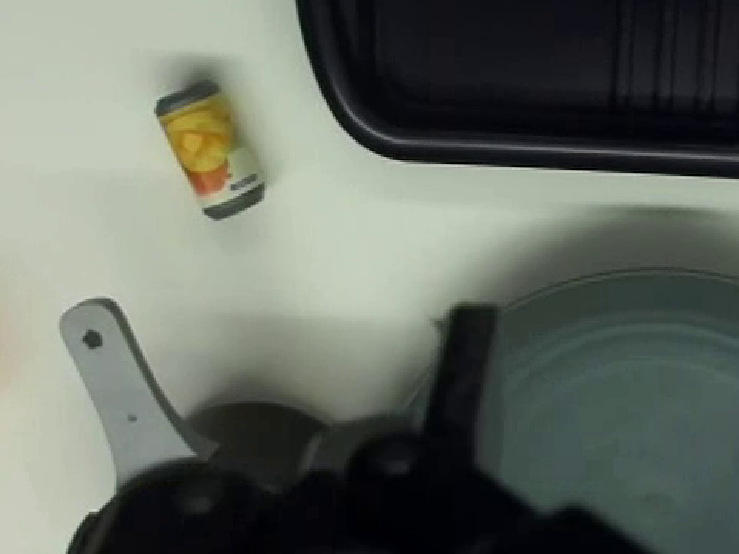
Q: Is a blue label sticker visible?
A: no
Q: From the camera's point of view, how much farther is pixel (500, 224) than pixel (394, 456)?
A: 36.9 cm
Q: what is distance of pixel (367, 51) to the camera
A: 46.7 cm
